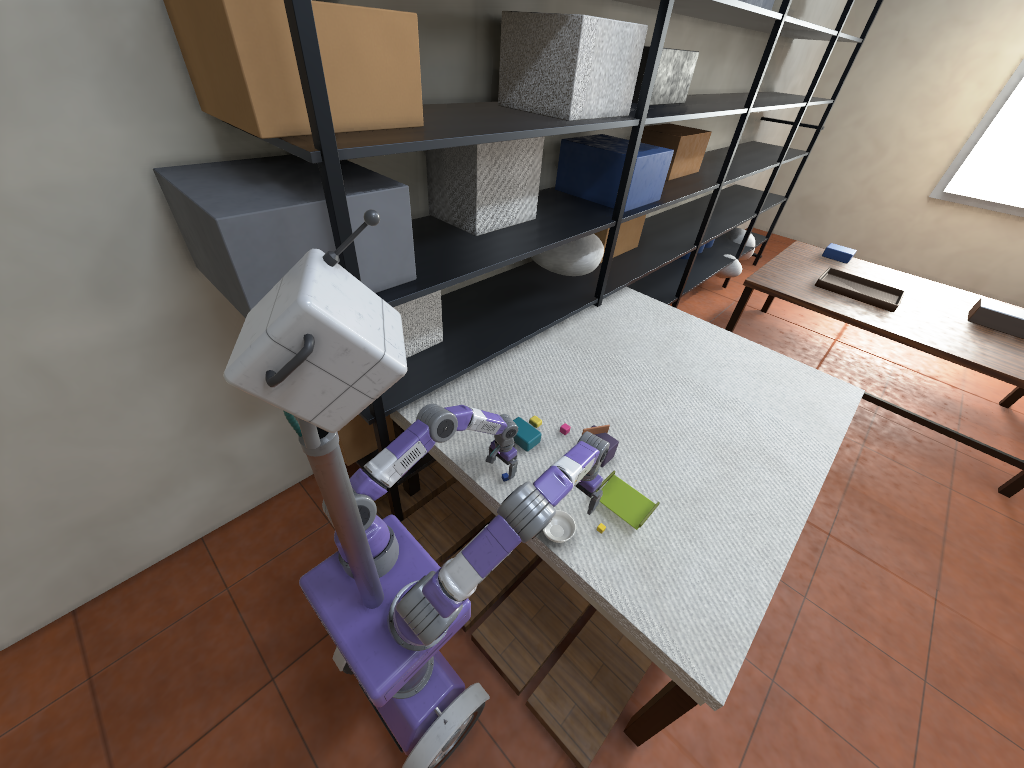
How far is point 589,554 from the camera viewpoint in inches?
55.10

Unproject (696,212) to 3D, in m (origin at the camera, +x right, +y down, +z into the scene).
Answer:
(1.939, -1.803, 4.315)

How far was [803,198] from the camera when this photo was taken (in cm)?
625.3

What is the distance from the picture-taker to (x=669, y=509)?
1.560 meters

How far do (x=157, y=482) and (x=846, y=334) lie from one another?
5800mm

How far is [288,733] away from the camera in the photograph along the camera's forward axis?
5.285ft

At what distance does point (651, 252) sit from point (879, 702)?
9.774ft

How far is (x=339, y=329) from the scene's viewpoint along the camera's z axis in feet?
1.564

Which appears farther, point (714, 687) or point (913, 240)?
point (913, 240)

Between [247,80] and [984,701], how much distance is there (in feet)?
12.082

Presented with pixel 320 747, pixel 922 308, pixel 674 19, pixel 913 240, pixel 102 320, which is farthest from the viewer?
pixel 913 240

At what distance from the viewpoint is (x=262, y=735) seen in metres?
1.601

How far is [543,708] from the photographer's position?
165.6cm

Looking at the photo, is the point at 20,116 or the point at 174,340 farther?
the point at 174,340

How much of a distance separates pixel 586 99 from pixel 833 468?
2876 mm

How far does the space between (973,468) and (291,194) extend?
4.535 m

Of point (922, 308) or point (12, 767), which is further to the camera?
point (922, 308)

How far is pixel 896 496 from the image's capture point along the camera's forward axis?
2730 mm

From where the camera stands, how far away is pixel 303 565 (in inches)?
83.02

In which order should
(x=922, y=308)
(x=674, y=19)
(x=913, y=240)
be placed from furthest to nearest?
(x=913, y=240) > (x=922, y=308) > (x=674, y=19)

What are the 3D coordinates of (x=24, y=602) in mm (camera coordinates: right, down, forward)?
(-2040, 914, 1718)

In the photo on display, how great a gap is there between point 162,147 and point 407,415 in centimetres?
124.2

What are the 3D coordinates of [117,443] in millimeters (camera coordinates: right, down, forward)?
(-1611, 243, 1676)
